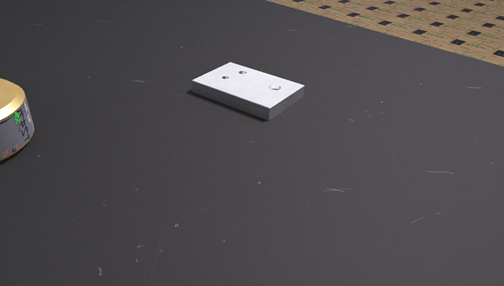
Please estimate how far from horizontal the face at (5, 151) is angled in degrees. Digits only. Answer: 90
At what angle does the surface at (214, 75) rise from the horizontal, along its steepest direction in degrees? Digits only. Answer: 0
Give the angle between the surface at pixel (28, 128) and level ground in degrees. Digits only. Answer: 90
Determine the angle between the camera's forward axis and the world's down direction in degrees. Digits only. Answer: 58
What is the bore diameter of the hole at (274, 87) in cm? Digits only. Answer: 1
